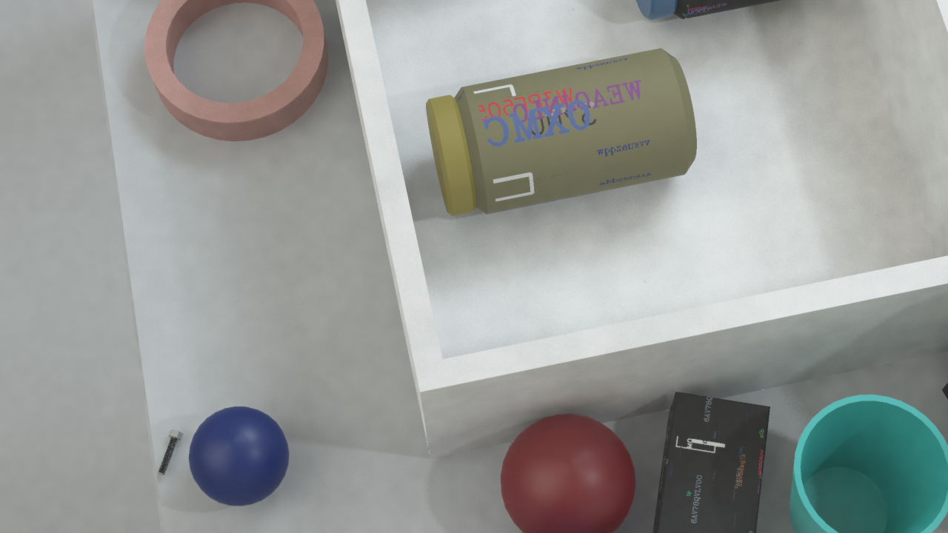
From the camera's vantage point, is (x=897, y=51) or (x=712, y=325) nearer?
(x=712, y=325)

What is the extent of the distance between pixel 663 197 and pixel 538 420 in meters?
0.16

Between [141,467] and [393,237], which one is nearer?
[393,237]

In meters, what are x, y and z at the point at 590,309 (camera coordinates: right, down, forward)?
(0.062, 0.023, 0.914)

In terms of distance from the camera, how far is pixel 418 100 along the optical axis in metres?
0.96

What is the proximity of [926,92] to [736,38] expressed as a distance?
0.13 metres

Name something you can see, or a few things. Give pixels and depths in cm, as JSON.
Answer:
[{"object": "ball", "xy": [567, 477], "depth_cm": 81.7}, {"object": "bolt", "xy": [169, 450], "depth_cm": 88.8}]

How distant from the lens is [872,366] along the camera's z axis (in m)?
0.90

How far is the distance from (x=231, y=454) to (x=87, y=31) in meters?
0.94

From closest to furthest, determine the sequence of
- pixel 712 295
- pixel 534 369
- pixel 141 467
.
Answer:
pixel 534 369, pixel 712 295, pixel 141 467

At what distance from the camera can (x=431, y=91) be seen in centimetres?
96.1

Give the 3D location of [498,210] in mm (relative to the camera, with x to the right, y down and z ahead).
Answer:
(13, -29, 904)

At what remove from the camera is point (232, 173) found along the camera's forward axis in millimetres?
948

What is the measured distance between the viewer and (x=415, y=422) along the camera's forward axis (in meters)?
0.90

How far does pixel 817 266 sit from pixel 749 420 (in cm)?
11.2

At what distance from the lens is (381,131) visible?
82.4cm

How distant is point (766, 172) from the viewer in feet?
3.08

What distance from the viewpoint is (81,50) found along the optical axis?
1.68 m
